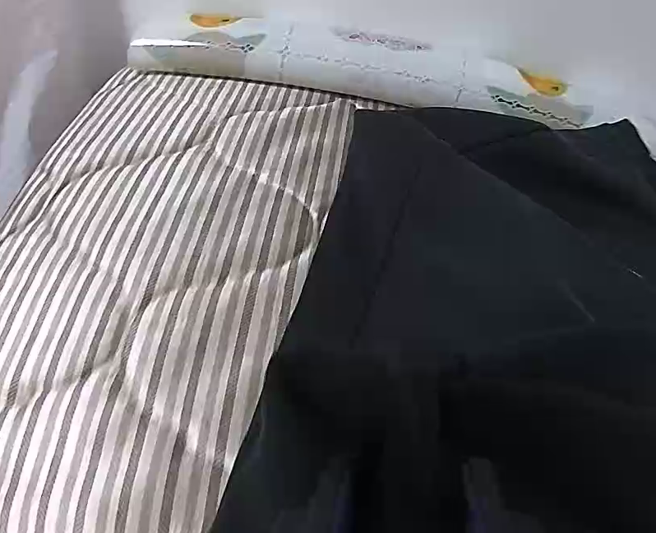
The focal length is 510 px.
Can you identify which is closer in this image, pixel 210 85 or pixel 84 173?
pixel 84 173

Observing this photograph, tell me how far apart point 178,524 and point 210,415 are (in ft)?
0.141

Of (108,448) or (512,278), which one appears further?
(512,278)

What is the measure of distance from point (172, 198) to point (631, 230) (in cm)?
26.2

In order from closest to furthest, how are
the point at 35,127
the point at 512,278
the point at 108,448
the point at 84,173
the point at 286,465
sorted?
the point at 286,465
the point at 108,448
the point at 512,278
the point at 84,173
the point at 35,127

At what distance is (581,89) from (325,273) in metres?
0.285

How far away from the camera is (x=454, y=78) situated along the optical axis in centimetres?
33.0

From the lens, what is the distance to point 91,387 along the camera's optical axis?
18.1cm

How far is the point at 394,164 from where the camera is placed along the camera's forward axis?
0.244 metres

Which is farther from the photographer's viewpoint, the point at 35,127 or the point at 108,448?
the point at 35,127

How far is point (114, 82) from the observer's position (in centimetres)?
32.9

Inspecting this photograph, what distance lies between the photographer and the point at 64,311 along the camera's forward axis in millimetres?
201

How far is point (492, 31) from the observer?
0.342 metres

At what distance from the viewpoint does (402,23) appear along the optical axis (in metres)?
0.347

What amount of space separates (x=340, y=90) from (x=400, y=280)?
193 mm

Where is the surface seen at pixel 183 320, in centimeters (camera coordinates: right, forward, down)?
(-6.1, 20.6, 2.1)

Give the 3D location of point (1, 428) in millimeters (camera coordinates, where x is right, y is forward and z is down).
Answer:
(-132, 163, 56)

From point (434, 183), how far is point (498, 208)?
33mm

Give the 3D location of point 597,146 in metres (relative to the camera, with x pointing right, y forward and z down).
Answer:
(0.172, 0.293, -0.084)

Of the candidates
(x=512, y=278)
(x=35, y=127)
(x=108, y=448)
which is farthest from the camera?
(x=35, y=127)

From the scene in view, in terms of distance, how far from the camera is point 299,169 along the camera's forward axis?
28.1 centimetres

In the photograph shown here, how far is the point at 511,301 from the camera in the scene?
19.5cm

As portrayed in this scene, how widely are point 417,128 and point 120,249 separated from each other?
0.534ft
